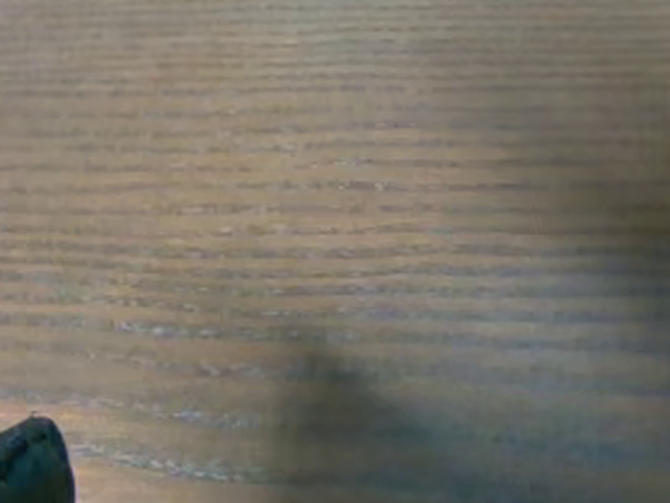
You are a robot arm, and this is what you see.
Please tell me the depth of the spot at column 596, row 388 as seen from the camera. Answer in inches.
That's 5.9 inches.
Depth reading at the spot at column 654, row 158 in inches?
It's about 6.7 inches away.
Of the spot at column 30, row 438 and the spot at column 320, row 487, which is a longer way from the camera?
The farther one is the spot at column 320, row 487.
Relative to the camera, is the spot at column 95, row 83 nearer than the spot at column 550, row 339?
No.
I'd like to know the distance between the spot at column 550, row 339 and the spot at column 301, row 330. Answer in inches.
Around 2.0 inches.
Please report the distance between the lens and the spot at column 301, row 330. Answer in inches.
6.5 inches from the camera.
